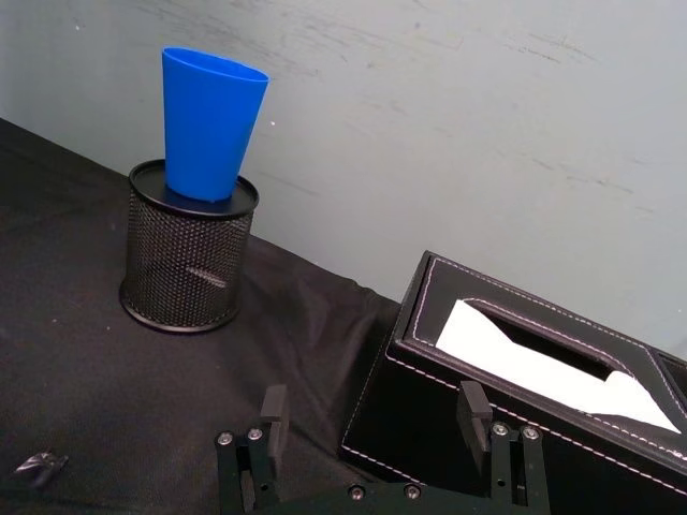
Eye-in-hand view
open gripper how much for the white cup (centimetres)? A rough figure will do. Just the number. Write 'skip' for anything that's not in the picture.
skip
Give the pixel coordinates of the blue cup. Write 'skip' for anything that's not in the picture.
(209, 122)
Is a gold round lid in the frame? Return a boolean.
False
At which pixel can you see the black leather tissue box, and how far away, in centimetres? Write 'skip' for anything that's not in the picture.
(515, 398), 20 cm
